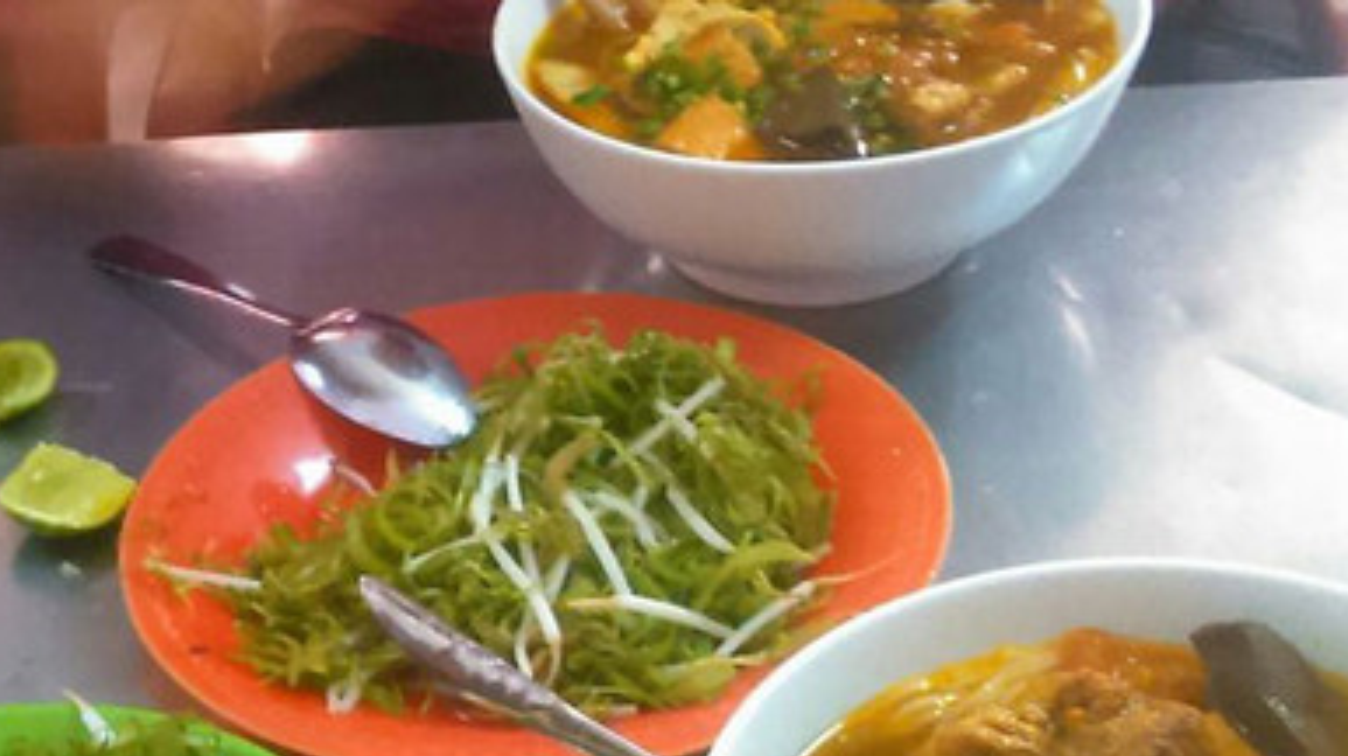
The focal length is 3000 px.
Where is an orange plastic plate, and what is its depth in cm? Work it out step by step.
Position in the image: (302, 463)
Edge pixels: (127, 589), (940, 456)
Span in pixels = sqrt((940 - 127)**2 + (589 - 456)**2) = 824 px
True span ~ 22.8 cm
Depth = focal length * true span / span in pixels = 3000 * 22.8 / 824 = 83.0 cm
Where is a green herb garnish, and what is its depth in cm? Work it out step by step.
Position in the image: (561, 537)
Edge pixels: (169, 579), (814, 474)
Span in pixels = sqrt((814 - 169)**2 + (579 - 474)**2) = 653 px
True span ~ 17.7 cm
Depth = focal length * true span / span in pixels = 3000 * 17.7 / 653 = 81.3 cm
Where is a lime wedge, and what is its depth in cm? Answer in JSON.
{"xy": [64, 491], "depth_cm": 86.3}
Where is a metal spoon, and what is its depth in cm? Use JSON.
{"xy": [551, 712], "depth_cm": 69.6}
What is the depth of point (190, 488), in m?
0.844
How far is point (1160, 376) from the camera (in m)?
0.899
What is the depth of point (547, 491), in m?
0.824
